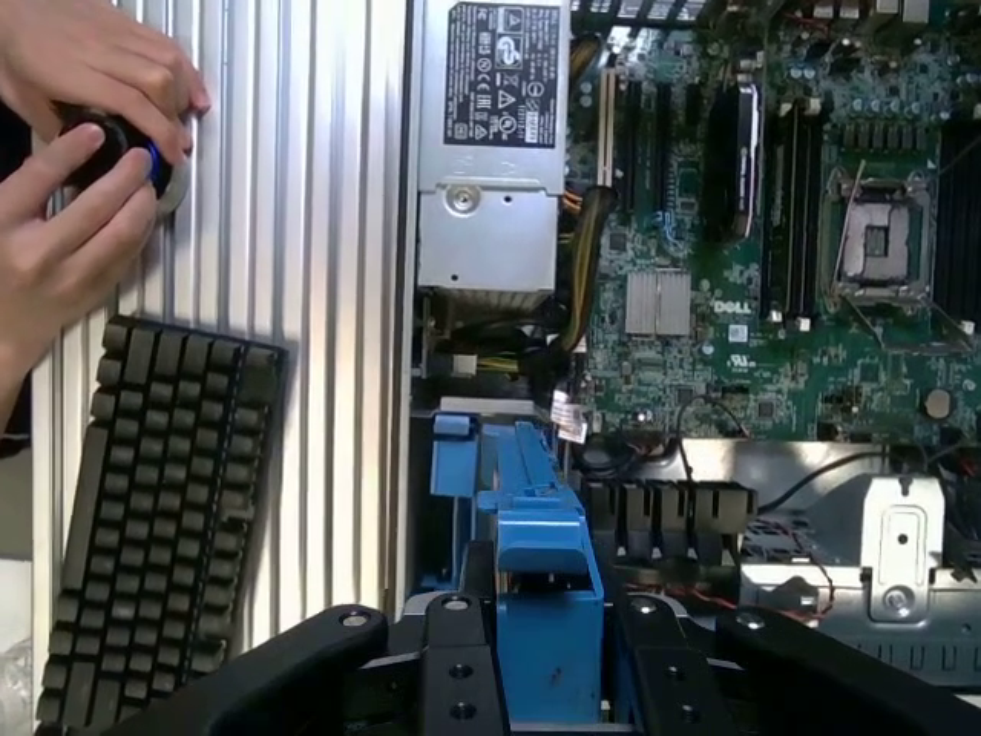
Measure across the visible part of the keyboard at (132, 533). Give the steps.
Actual size ≈ 12.0 cm
Edge pixels: (71, 522), (244, 555)
Size in the image = √((244 - 71)² + (555 - 522)²) = 176 px
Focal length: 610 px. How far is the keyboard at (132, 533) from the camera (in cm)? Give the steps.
Distance = focal length · actual size / size in the image = 610 · 12.0 / 176 = 41.6 cm
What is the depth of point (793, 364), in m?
0.43
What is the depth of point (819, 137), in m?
0.41
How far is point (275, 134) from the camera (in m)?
0.44
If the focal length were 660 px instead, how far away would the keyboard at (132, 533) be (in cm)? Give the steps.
Distance = focal length · actual size / size in the image = 660 · 12.0 / 176 = 45.0 cm
